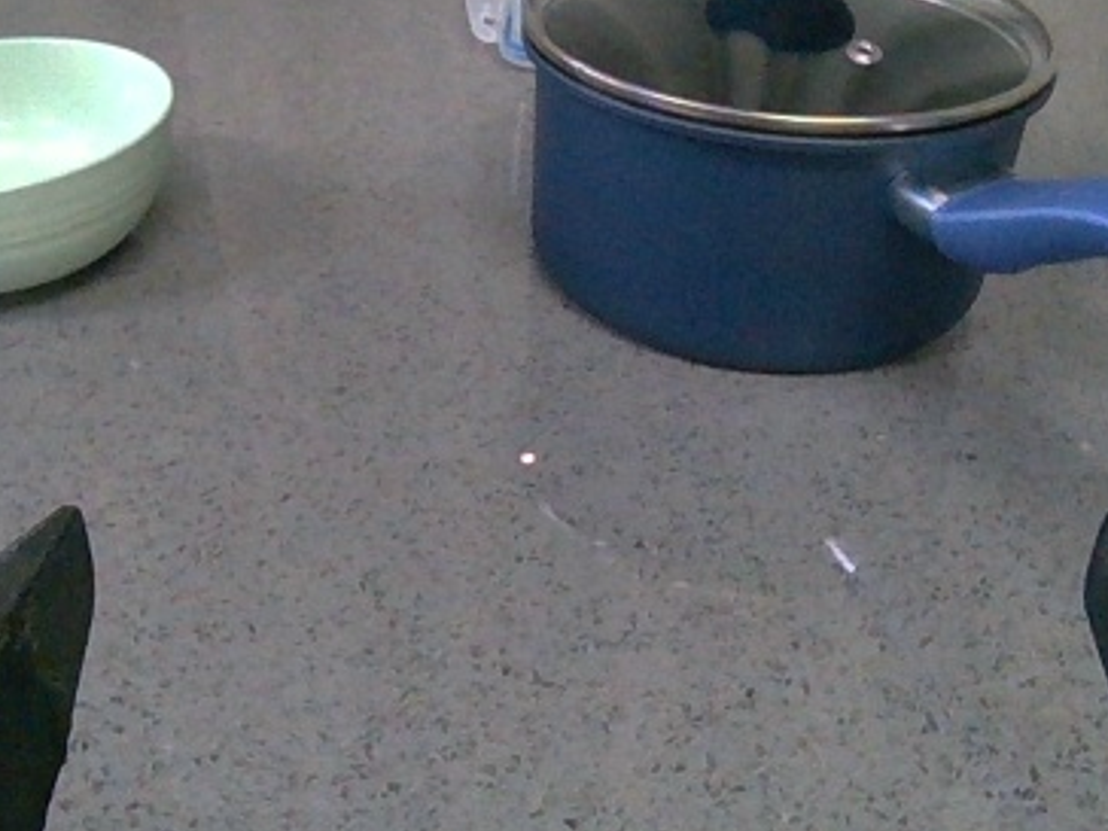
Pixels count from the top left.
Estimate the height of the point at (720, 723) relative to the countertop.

0.0cm.

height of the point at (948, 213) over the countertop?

7.1cm.

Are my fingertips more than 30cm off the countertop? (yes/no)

No.

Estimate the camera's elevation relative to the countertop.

22.5cm.

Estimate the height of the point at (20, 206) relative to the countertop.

4.9cm.

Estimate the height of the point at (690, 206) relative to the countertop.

5.7cm.

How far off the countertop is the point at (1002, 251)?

6.8cm.

